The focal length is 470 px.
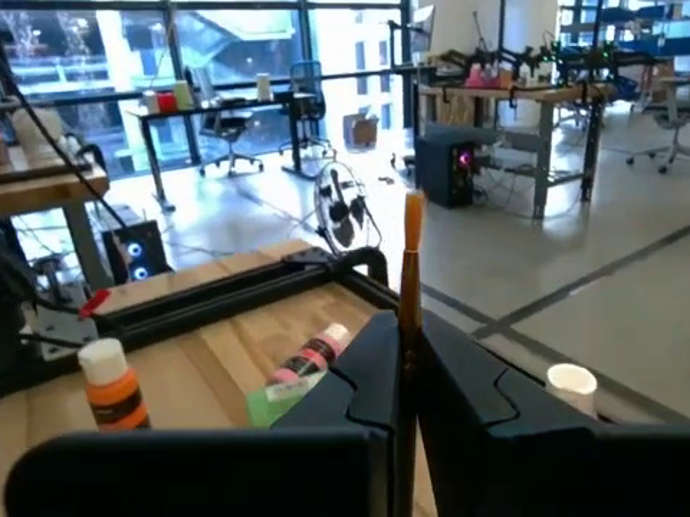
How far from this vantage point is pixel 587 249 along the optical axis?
262.0cm

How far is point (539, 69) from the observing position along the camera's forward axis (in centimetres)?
309.0

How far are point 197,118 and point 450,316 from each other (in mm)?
3491

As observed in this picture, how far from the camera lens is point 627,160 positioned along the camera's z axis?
169.36 inches

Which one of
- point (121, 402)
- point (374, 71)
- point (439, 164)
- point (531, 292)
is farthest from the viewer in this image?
point (374, 71)

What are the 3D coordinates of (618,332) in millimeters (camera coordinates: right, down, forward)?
(1134, 307, 1871)

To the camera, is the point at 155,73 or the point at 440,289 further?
the point at 155,73

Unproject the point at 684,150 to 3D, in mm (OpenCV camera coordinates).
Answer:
(2999, -956, 3928)

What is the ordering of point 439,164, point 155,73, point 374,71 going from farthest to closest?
point 374,71 > point 155,73 > point 439,164

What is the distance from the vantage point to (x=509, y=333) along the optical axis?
75.91 inches

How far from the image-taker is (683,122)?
376.6 centimetres

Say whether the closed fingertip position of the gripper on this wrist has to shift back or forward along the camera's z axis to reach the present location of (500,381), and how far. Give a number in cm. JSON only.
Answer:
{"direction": "back", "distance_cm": 3.8}

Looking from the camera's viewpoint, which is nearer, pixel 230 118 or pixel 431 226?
pixel 431 226

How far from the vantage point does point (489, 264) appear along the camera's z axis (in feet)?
8.284

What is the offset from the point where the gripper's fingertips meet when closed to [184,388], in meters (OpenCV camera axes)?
(-0.164, 0.103, 0.333)

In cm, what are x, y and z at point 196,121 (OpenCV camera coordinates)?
(-142.3, -132.1, 456.1)

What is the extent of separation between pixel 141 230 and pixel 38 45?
274.0 centimetres

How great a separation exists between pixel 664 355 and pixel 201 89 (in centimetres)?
379.1

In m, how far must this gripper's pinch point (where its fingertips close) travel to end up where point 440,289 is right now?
2.271

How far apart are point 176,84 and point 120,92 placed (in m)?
0.783

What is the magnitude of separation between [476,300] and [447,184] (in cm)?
137.8

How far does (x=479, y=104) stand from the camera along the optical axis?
11.380 ft

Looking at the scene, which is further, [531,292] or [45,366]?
[531,292]

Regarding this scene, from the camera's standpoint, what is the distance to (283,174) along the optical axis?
4624 millimetres

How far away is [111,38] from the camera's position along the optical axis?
12.958 ft

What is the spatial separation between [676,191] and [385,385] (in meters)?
4.204

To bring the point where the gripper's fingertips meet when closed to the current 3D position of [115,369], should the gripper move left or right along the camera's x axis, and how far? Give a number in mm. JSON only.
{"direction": "left", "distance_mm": 175}
